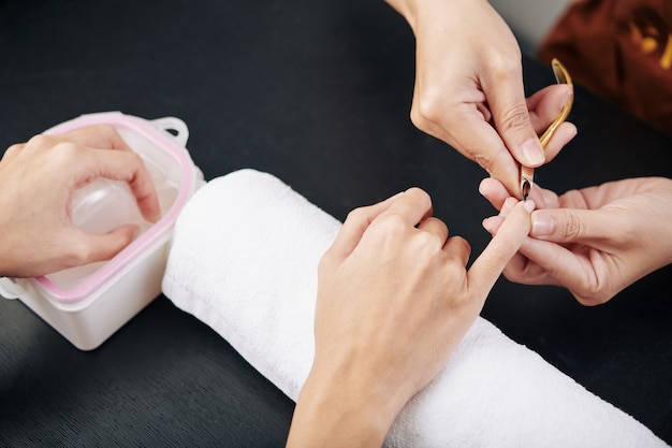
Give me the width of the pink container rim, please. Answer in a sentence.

Side to side, the width of the pink container rim is about 102 millimetres.

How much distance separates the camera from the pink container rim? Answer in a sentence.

The distance between the lens and the pink container rim is 655 millimetres.

